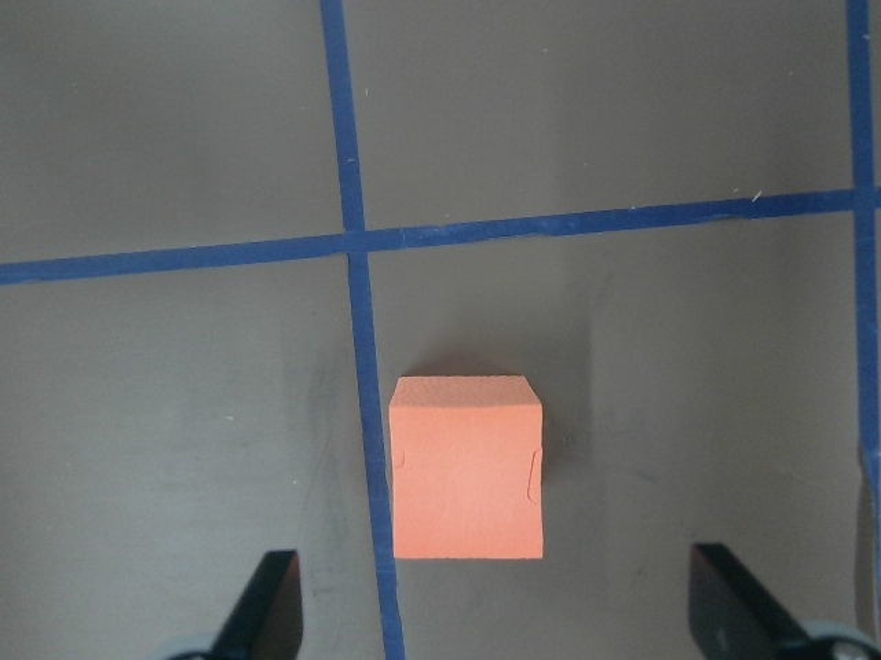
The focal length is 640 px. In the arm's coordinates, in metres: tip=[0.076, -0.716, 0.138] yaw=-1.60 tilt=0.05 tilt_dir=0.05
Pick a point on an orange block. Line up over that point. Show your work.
Orange block: pixel (465, 432)
Where the gripper would land: (477, 469)
Offset right in the picture: about -0.004 m
Offset up in the picture: about 0.015 m
Picture right, in the arm's axes = (cos(yaw), sin(yaw)) = (cos(-1.60), sin(-1.60)) = (-0.029, -1.000)
Picture up, in the arm's axes = (-sin(yaw), cos(yaw)) = (1.000, -0.029)
Move = offset right * picture right + offset up * picture up = -0.004 * (-0.029, -1.000) + 0.015 * (1.000, -0.029) = (0.015, 0.004) m
Target = tip + move = (0.076, -0.716) + (0.015, 0.004) = (0.091, -0.712) m
Length of the move = sqrt(0.015^2 + 0.004^2) = 0.016 m
Lined up to begin with (within 0.02 m)? 0.016 < 0.02, so yes
